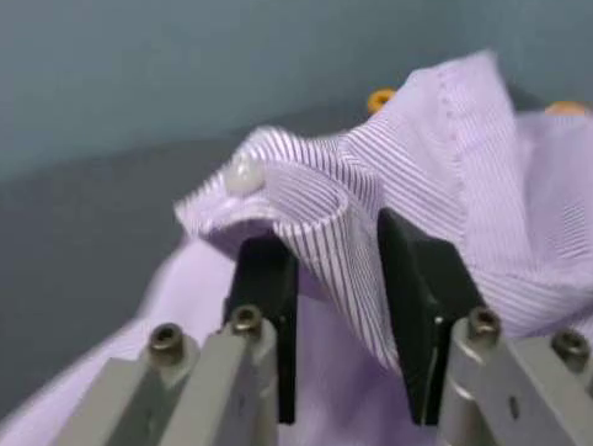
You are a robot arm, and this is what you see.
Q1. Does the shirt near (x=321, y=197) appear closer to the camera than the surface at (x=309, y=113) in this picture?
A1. Yes.

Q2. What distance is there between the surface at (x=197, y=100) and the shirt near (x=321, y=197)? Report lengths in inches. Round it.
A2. 16

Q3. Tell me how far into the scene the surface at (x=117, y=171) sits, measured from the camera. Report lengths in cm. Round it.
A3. 46

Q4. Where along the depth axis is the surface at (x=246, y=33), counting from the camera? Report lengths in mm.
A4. 492

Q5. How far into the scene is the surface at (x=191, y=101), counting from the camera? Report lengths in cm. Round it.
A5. 50

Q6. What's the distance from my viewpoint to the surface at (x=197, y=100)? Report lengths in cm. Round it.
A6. 51

